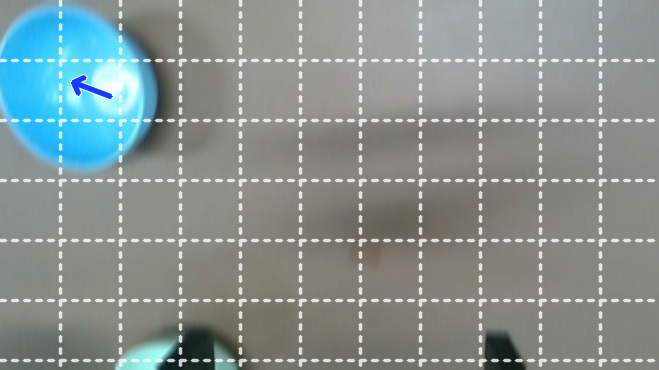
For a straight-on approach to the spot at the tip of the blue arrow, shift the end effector 0.268 metres to the left and 0.113 metres up.
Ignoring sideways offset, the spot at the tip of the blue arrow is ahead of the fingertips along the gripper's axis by 0.267 metres.
